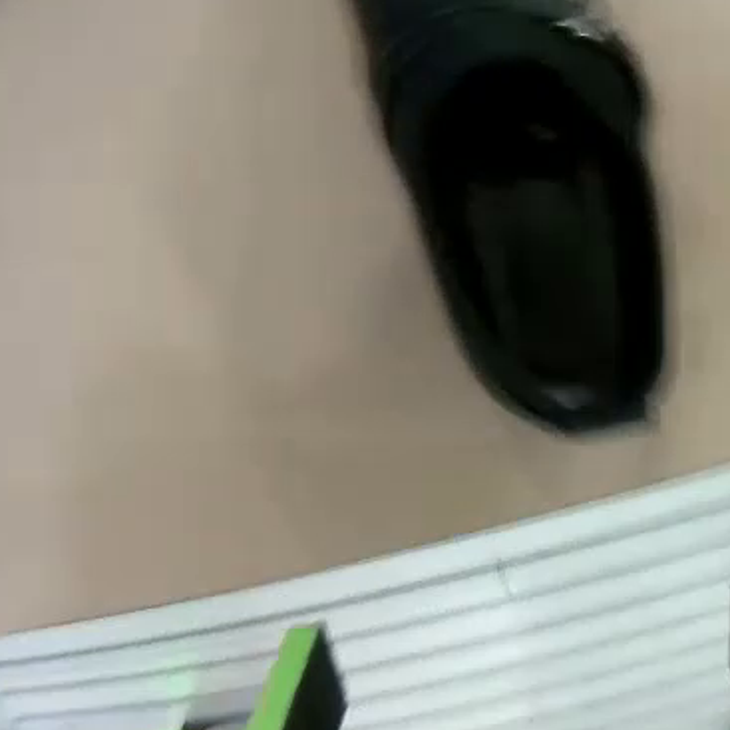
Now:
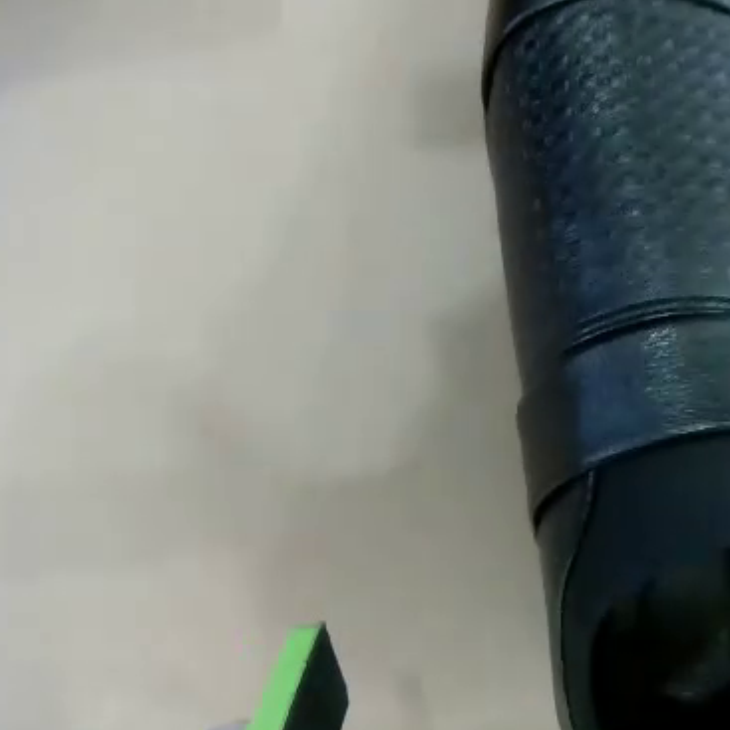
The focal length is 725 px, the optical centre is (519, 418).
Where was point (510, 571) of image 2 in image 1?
[422, 277]
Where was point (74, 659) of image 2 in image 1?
[85, 452]
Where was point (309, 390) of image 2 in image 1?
[247, 158]
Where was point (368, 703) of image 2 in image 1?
[331, 427]
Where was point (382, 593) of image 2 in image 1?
[325, 316]
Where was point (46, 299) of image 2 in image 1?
[46, 142]
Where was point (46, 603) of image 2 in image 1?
[59, 403]
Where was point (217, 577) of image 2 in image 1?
[195, 333]
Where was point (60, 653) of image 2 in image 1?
[73, 450]
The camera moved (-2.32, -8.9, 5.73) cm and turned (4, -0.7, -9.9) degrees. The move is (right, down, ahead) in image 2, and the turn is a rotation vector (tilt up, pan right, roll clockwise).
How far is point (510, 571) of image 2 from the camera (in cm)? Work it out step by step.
In image 1: (422, 277)
Lens distortion: small
Corrected for the turn = (422, 277) rotated by (-4, 0.7, 9.9) degrees = (453, 315)
Parallax in y = 315 - 571 = -256 px
Pixels from centre = 315 - 418 = -103 px
Depth = (focal length * move down - pixels from centre * move ahead) / parallax = (725 * (-8.9) - (-103) * 5.73) / (-256) = (-6452.5 - (-590.19)) / (-256) = -5862.31 / (-256) = 22.9 cm
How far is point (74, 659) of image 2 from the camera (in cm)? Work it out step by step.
In image 1: (85, 452)
Lens distortion: too large to triangulate
Depth by eye ≈ 22.7 cm
